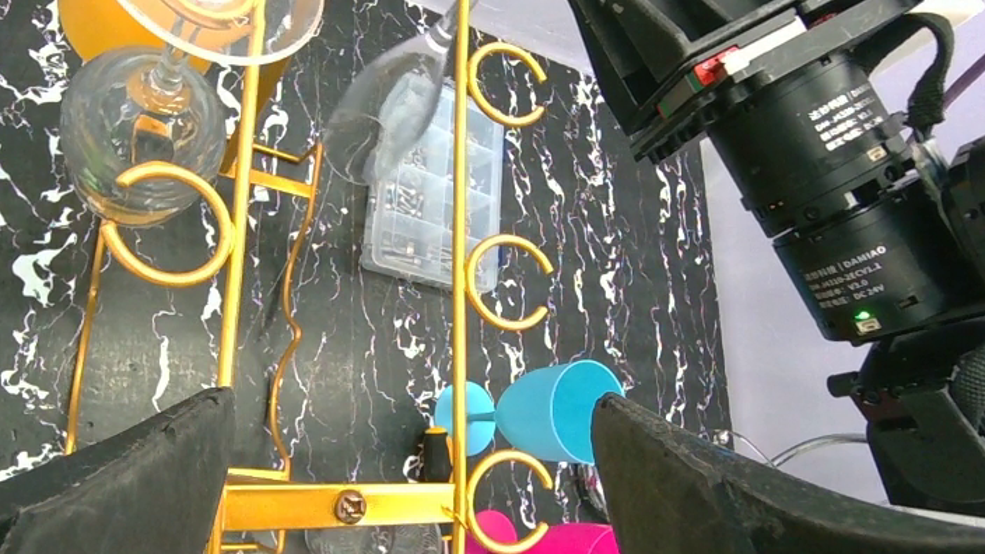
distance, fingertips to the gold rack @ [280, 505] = 5.1 centimeters
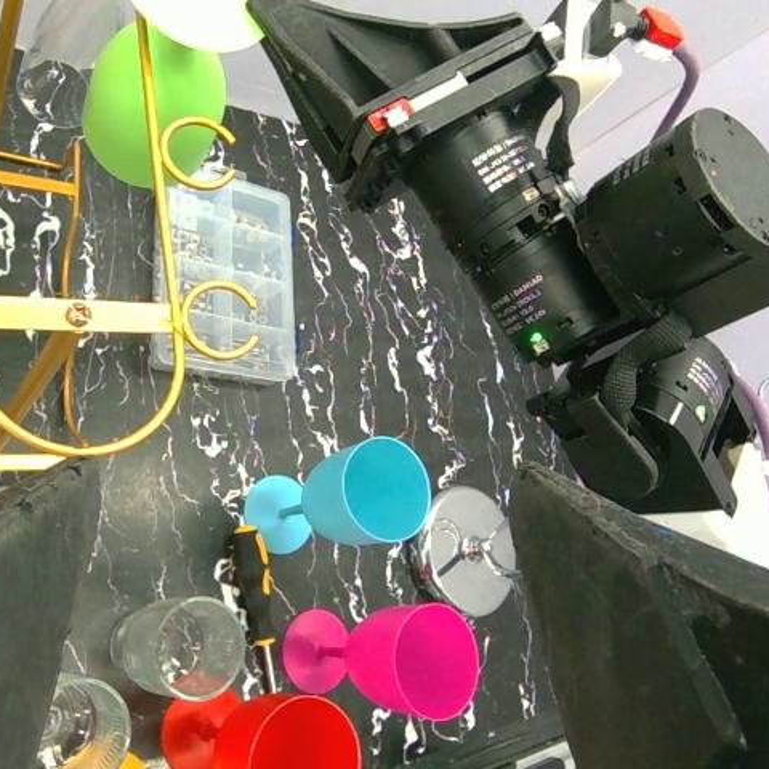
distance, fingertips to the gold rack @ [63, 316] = 14.6 centimeters
